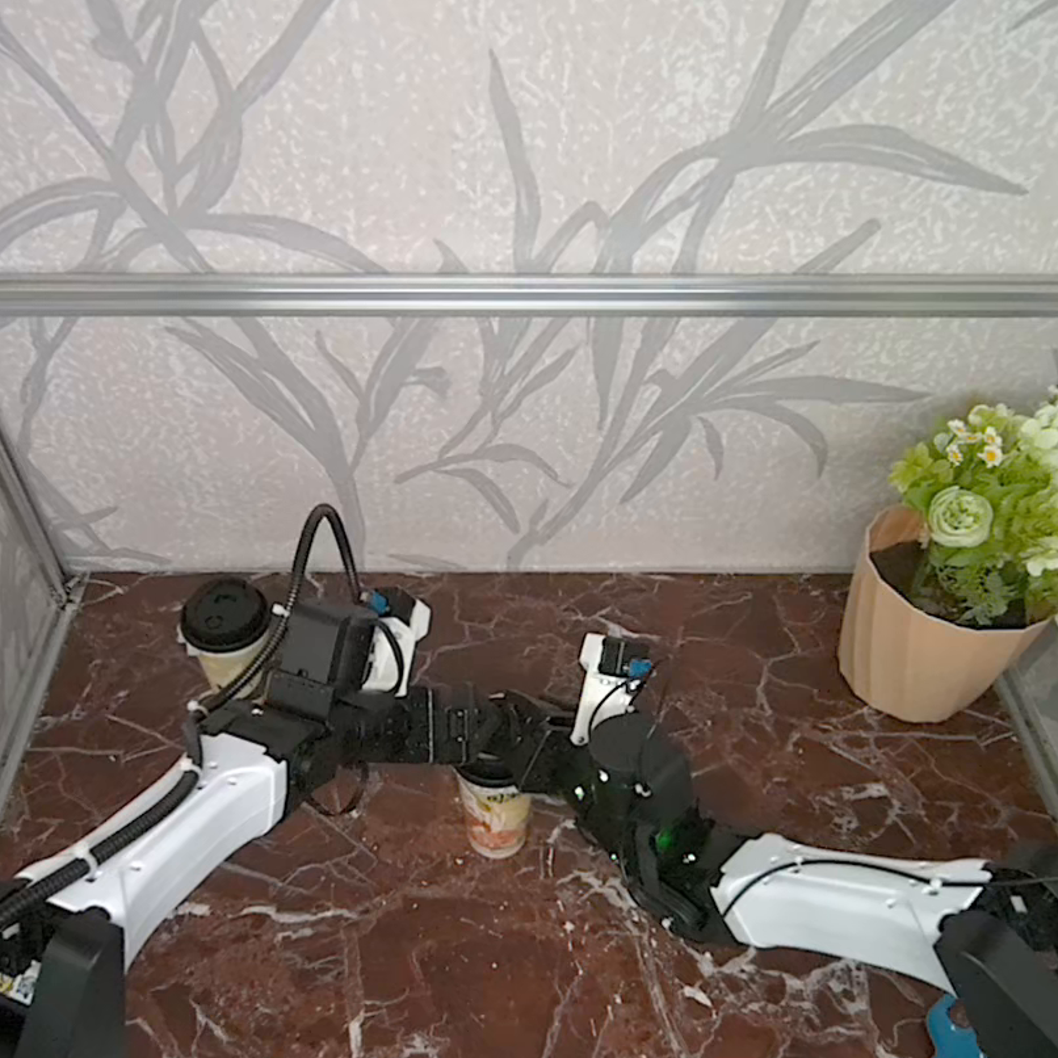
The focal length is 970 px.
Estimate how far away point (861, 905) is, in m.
0.55
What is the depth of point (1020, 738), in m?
1.11
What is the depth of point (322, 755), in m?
0.67
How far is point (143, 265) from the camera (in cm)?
95.6
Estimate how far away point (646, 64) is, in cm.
82.6
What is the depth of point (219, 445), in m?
1.12
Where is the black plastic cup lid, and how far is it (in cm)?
(215, 614), 94.0 cm
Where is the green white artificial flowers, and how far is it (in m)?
(1002, 503), 0.886 m
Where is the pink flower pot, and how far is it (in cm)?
(916, 660), 99.4 cm
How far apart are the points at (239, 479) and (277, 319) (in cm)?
22.1
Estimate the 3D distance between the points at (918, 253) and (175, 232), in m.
0.73
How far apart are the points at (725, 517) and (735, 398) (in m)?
0.17
